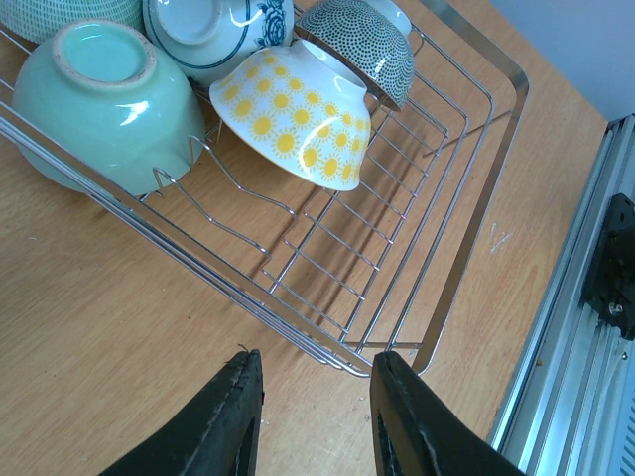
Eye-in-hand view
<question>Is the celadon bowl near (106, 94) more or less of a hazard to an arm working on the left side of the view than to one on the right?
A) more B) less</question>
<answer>A)</answer>
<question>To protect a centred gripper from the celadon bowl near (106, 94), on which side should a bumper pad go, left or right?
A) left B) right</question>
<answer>A)</answer>
